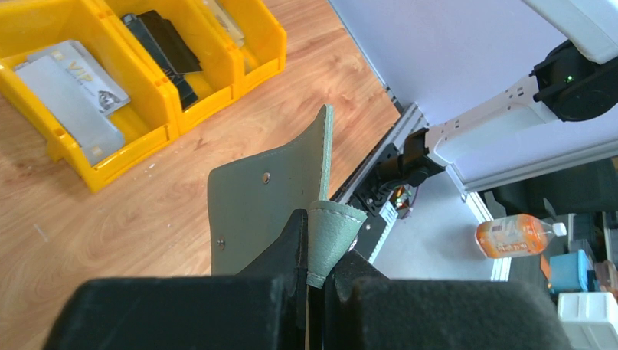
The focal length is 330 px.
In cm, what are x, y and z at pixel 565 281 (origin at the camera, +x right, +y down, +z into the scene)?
(279.6, 116.1, 346.6)

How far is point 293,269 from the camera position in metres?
0.09

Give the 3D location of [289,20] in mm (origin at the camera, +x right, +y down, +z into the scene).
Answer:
(-39, -316, 679)

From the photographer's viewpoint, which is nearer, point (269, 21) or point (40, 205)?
point (40, 205)

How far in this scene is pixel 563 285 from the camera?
3.46 metres

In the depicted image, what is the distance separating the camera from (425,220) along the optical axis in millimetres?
777

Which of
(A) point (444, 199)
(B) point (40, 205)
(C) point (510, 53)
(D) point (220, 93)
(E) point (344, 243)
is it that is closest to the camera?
(E) point (344, 243)

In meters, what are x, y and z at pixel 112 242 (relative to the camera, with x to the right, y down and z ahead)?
(-0.219, 0.075, 0.372)

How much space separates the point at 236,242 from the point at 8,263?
11.04 inches

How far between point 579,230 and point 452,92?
15.559 feet

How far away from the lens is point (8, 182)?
0.33 meters

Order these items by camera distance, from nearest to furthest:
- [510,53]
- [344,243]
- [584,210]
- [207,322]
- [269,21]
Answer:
[207,322], [344,243], [269,21], [510,53], [584,210]

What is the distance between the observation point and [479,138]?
51.8cm

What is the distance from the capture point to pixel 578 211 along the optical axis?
7.224 feet

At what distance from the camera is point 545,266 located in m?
3.65

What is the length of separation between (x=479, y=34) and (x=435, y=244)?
1.629ft

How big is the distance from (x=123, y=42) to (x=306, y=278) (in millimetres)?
385

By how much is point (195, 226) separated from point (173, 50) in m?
0.24

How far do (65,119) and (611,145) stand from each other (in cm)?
98.5

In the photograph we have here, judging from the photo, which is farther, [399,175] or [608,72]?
[399,175]

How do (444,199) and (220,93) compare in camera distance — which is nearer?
(220,93)

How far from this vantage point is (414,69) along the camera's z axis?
0.86 m

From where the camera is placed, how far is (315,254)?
0.310 feet
